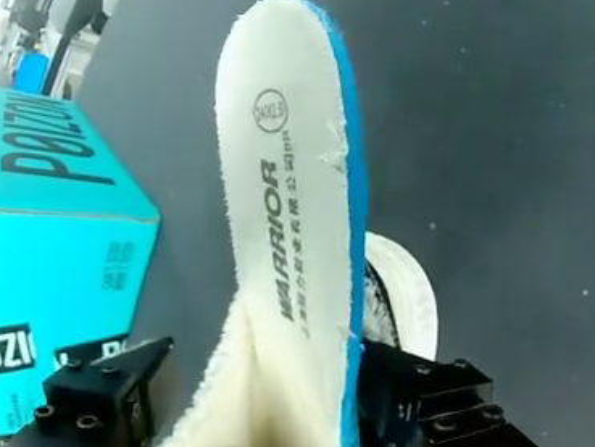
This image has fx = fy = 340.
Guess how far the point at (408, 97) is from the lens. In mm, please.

roughly 148 millimeters

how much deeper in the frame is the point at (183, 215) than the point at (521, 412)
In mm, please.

roughly 134 millimeters

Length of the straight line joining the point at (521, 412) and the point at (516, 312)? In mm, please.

roughly 46 millimeters

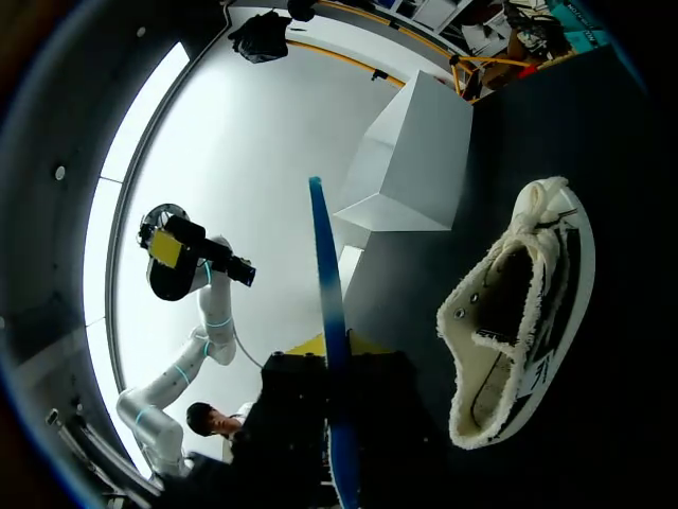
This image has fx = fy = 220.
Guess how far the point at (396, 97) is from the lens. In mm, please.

roughly 420 millimeters

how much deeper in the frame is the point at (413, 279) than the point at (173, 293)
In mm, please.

roughly 160 millimeters

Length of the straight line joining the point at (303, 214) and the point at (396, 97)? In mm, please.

roughly 1135 millimeters

